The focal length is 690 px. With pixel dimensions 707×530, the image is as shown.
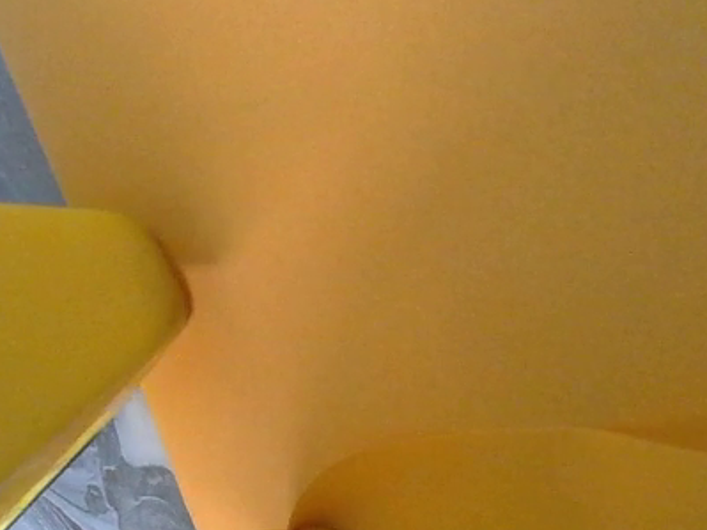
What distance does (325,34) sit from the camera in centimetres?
6.6

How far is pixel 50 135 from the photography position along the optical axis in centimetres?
10.1

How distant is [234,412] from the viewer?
93 mm

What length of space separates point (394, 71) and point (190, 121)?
2.9cm

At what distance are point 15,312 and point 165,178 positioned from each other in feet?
0.095

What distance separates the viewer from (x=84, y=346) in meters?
0.068

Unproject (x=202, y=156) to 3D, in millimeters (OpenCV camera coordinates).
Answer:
(-18, -13, 81)

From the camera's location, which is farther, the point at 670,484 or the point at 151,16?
the point at 151,16

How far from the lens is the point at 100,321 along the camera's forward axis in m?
0.071

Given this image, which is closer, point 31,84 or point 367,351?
point 367,351

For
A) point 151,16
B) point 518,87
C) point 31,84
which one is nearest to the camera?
point 518,87

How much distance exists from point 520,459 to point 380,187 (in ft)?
0.096

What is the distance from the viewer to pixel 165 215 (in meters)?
0.089

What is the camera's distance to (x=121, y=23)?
8.3 cm

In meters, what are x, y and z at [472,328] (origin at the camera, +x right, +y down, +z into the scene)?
(0.011, 0.006, 0.066)

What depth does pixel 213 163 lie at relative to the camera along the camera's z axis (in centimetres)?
8.0

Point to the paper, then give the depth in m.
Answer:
(573, 511), 0.064 m
